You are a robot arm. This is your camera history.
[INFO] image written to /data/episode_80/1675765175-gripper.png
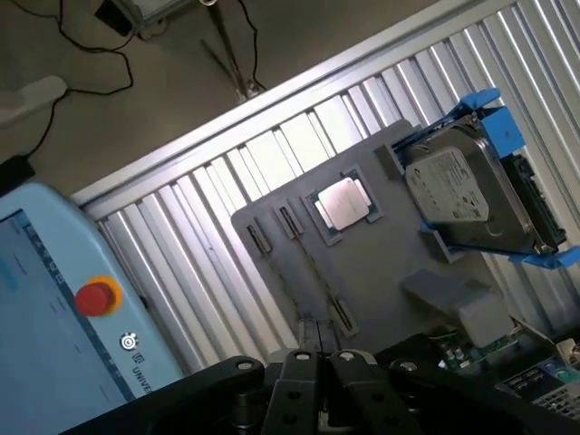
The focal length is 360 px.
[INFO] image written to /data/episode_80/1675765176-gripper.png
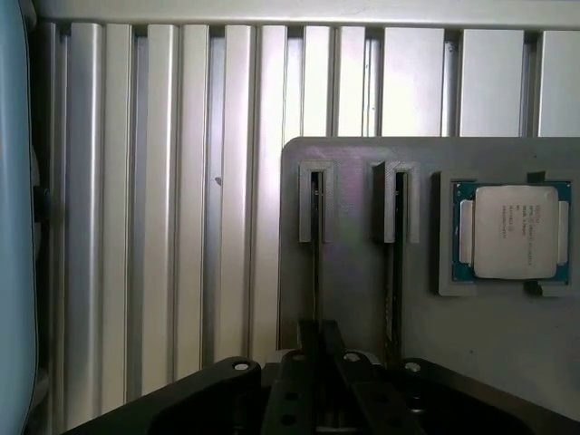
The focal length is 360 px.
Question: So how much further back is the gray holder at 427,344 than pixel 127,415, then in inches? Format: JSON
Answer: {"value_in": 3.9}

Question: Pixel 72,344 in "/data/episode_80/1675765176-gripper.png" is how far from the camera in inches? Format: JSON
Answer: {"value_in": 7.4}

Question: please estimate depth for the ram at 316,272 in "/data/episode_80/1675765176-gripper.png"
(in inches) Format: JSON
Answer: {"value_in": 6.7}

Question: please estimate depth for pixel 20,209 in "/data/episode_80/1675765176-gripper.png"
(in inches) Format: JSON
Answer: {"value_in": 5.9}

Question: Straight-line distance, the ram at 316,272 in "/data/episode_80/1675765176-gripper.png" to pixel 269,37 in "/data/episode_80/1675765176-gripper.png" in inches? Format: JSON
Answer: {"value_in": 4.8}

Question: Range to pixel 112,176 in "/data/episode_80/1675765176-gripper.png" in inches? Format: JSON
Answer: {"value_in": 7.4}

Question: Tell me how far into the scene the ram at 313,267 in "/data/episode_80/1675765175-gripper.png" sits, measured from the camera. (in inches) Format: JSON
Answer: {"value_in": 14.2}

